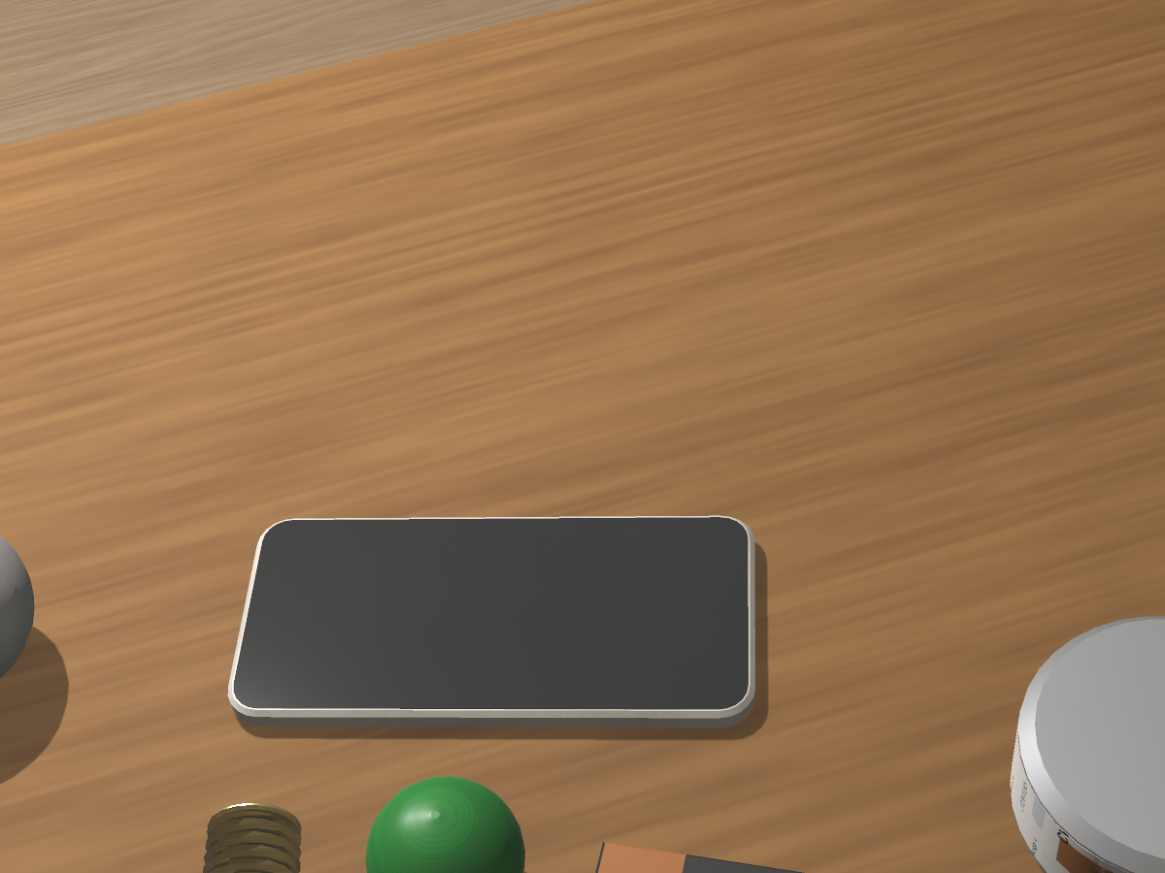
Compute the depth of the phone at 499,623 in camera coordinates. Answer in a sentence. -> The phone at 499,623 is at a depth of 61.4 cm.
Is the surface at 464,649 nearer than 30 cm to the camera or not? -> No.
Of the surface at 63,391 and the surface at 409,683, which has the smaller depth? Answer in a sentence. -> Looking at the surface at 63,391 and the surface at 409,683, what sits nearer the lens is the surface at 409,683.
